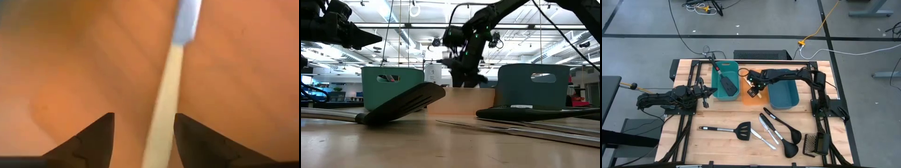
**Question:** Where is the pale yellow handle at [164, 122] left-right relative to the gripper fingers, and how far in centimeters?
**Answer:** 1.7 right

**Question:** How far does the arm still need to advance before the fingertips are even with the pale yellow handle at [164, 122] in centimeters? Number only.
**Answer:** 3.4

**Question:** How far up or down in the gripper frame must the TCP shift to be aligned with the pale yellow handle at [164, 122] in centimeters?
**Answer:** 2.1 down

